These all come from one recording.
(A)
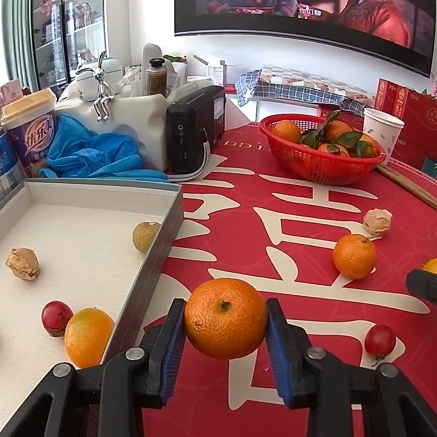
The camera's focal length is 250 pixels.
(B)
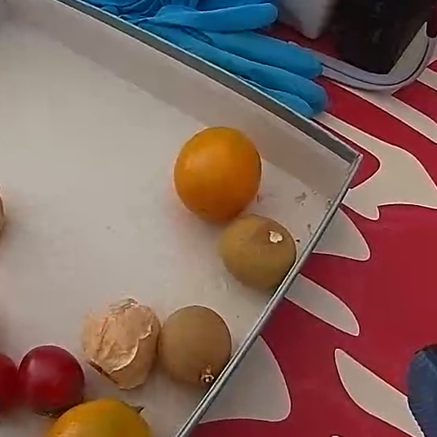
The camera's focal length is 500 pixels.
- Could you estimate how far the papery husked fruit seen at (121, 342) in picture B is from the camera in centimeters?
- Approximately 16.2cm.
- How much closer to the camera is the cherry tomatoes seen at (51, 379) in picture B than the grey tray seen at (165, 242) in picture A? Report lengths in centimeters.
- 2.6cm.
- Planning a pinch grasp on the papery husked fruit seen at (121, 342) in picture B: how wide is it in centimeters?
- Approximately 2.7cm.
